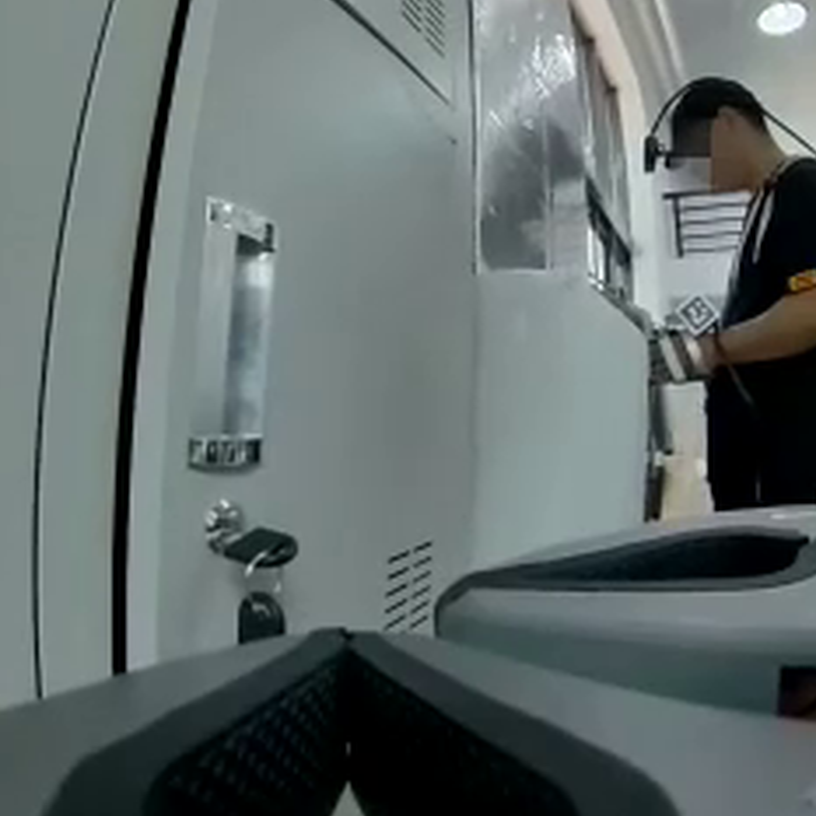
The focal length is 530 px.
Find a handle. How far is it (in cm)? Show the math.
Position in the image: (236, 243)
Opposite edges: (226, 468), (240, 209)
Apparent size = sqrt((240 - 226)^2 + (468 - 209)^2) = 259 px
Physical size ≈ 12.1 cm
Distance = focal length * physical size / apparent size = 530 * 12.1 / 259 = 24.8 cm
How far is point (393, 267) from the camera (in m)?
0.340
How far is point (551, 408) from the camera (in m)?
0.441
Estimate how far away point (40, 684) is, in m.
0.164
